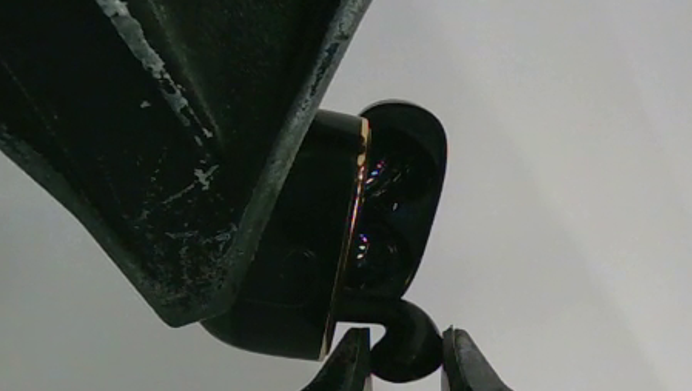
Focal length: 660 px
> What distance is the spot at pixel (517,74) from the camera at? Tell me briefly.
The spot at pixel (517,74) has a depth from the camera of 24.0 inches.
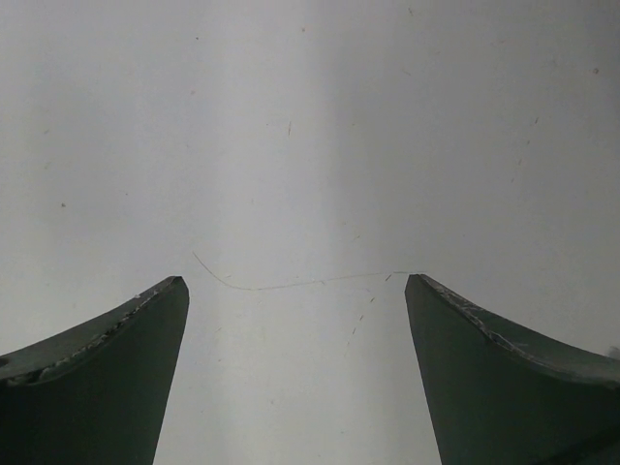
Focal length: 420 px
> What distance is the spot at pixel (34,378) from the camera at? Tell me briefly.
The spot at pixel (34,378) has a depth from the camera of 2.6 inches.
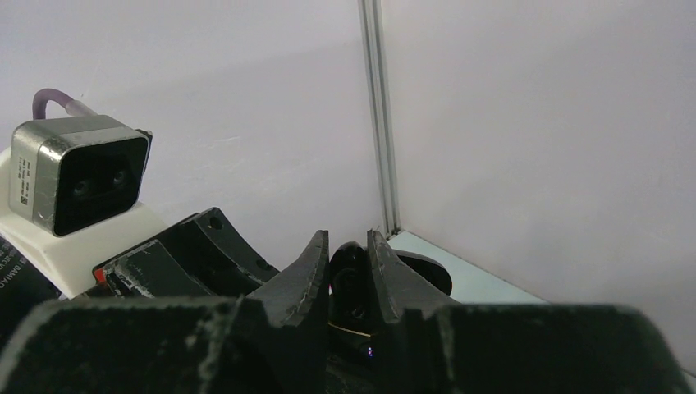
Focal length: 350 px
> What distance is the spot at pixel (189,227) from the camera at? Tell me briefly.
The spot at pixel (189,227) has a depth from the camera of 6.7 inches.
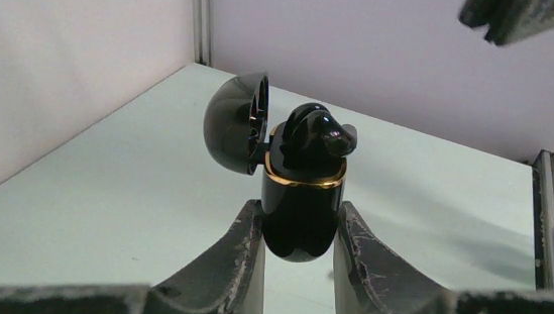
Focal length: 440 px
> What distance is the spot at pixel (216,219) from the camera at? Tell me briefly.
The spot at pixel (216,219) has a depth from the camera of 23.3 inches.
